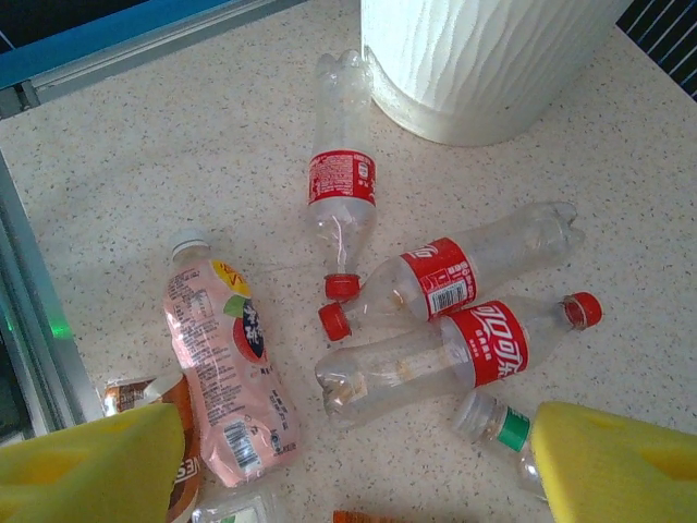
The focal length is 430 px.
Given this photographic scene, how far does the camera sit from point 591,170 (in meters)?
0.454

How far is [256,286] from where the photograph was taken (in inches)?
15.60

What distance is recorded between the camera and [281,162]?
0.441m

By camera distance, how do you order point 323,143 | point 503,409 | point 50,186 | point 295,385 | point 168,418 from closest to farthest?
1. point 168,418
2. point 503,409
3. point 295,385
4. point 323,143
5. point 50,186

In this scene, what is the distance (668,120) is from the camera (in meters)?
0.481

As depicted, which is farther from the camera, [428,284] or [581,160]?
[581,160]

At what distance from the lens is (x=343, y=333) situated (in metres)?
0.348

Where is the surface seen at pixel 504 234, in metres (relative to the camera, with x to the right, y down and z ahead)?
(0.134, -0.027, 0.370)

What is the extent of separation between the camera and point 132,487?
0.073 metres

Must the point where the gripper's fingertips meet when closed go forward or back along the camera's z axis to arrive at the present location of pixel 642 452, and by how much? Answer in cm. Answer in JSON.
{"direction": "back", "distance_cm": 2.5}

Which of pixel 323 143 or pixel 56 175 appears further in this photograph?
pixel 56 175

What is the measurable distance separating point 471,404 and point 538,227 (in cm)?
16.5

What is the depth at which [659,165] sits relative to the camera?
1.509 feet

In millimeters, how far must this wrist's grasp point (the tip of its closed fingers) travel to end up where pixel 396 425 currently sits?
288

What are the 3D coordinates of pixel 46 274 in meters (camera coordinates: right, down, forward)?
(-0.286, 0.008, 0.397)

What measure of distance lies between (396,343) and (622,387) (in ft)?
0.707

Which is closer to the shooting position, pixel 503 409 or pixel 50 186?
pixel 503 409

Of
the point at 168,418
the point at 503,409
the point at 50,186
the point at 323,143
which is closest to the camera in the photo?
the point at 168,418

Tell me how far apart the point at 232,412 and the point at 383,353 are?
0.119m

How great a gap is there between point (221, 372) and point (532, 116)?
14.83 inches

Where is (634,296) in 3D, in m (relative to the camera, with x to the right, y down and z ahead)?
(0.274, 0.030, 0.407)

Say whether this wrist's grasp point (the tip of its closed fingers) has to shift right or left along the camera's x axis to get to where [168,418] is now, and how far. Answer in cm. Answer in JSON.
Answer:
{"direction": "left", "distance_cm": 3.8}

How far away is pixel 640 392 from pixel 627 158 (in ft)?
0.818

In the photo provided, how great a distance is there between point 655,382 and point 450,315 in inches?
8.12

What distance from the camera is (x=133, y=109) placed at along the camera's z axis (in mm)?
457

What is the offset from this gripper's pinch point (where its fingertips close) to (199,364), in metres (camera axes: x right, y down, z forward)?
(-0.113, 0.039, 0.223)

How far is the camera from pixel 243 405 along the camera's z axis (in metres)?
0.304
